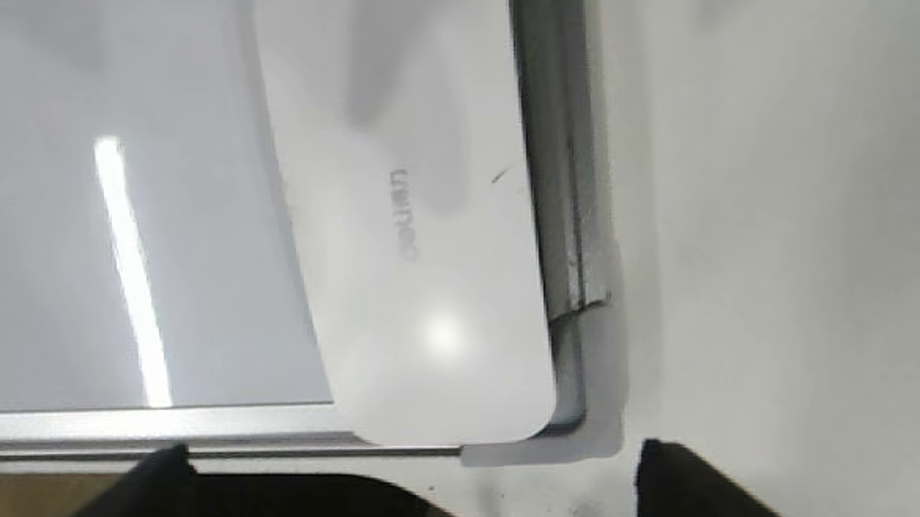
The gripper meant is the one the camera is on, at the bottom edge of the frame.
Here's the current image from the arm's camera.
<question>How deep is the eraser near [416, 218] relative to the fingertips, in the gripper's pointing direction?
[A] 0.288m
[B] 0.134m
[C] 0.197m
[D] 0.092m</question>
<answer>[D]</answer>
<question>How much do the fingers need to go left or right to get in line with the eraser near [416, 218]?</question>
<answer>right 0.003m</answer>
